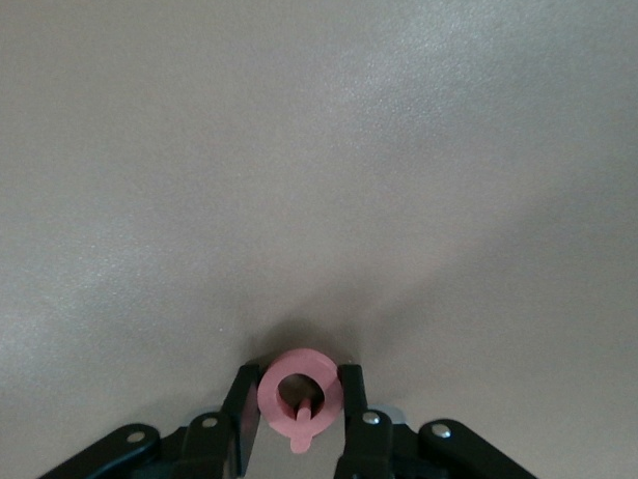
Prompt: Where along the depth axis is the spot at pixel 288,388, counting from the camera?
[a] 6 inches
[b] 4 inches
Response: a

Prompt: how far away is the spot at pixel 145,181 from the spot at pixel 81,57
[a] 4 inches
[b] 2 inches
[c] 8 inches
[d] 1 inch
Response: b

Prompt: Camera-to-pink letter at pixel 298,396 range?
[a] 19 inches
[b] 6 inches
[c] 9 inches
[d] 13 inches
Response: b

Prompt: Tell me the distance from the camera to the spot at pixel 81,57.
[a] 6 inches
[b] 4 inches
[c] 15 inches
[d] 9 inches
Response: a

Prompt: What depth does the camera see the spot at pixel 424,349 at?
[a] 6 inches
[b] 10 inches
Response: a

